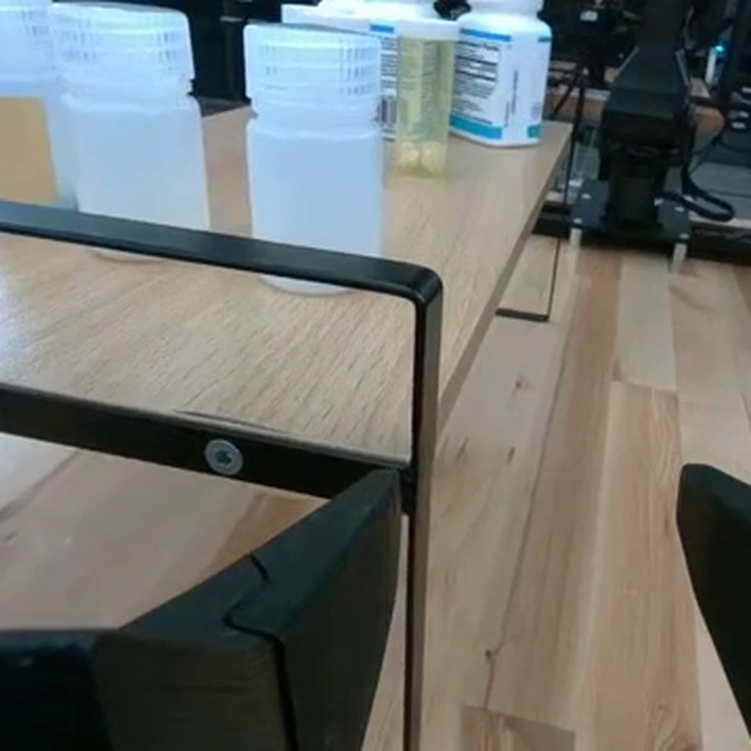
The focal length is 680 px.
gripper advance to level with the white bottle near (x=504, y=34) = 29.7 centimetres
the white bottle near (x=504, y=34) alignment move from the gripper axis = right by 0.3 centimetres and up by 10.5 centimetres
